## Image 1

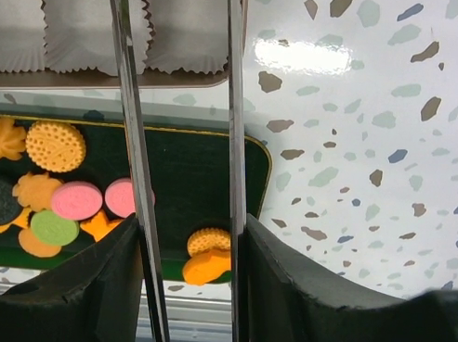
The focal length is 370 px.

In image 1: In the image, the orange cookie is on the left.
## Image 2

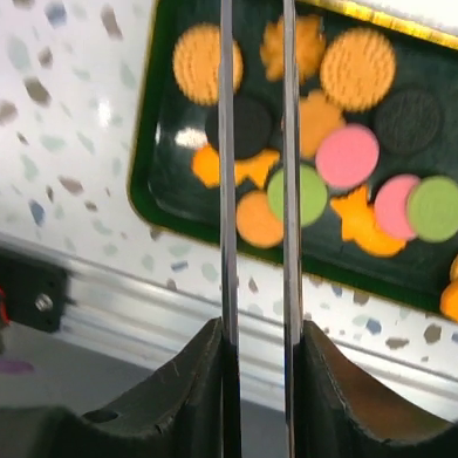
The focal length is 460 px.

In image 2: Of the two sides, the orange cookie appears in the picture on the right.
